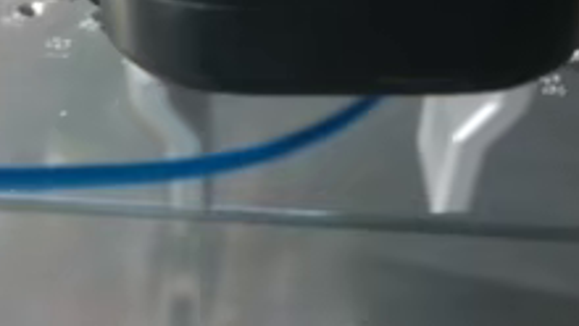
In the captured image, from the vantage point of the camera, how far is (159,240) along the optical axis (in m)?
0.17

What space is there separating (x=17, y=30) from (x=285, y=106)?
7.6 cm

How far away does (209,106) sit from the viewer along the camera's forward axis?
204 millimetres

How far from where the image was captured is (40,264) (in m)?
0.17

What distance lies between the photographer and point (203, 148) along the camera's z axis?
19.5 centimetres

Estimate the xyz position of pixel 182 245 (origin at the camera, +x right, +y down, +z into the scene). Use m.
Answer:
(-0.023, 0.018, 0.175)

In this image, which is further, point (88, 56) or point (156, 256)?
point (88, 56)

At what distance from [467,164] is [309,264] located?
52mm

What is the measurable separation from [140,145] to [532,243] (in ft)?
0.32

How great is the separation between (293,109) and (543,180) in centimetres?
6.6

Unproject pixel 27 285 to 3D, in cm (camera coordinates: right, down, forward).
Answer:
(-5.3, 2.5, 16.2)

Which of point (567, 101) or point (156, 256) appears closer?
point (156, 256)

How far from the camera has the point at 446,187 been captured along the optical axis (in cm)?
19.8

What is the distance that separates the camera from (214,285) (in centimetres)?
16.9

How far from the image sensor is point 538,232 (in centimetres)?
19.4

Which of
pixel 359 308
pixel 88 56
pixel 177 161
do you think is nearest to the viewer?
pixel 359 308

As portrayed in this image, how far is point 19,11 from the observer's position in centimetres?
22.2

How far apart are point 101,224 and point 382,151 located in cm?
7.4

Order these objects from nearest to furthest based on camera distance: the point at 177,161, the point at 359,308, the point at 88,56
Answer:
the point at 359,308 < the point at 177,161 < the point at 88,56

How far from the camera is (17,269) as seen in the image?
0.16 m

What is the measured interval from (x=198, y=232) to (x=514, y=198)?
8.0cm

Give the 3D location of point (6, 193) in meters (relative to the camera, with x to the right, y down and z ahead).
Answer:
(-0.063, 0.007, 0.177)
